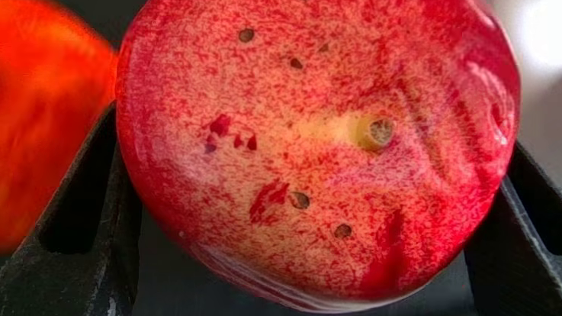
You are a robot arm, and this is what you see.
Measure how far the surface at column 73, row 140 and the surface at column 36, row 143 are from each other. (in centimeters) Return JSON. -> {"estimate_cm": 1.0}
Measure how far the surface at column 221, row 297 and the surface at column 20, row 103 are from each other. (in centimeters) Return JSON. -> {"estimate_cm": 8.9}
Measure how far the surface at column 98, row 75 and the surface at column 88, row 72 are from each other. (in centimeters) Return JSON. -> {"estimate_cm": 0.4}
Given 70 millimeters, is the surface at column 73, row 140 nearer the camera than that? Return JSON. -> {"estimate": false}
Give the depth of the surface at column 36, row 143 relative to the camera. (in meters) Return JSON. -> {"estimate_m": 0.137}
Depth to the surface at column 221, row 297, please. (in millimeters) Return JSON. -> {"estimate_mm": 170}
